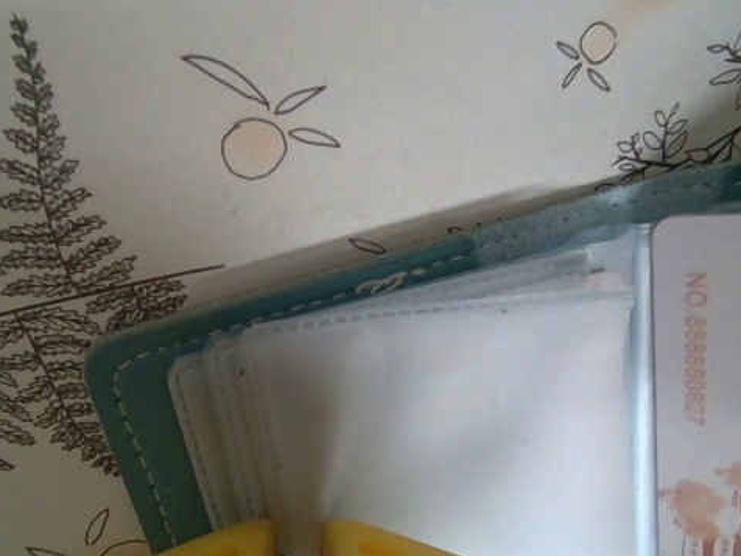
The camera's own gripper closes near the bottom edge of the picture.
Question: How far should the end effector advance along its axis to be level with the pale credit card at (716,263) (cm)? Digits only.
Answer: 1.1

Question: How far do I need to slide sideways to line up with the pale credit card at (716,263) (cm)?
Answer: right by 5.9

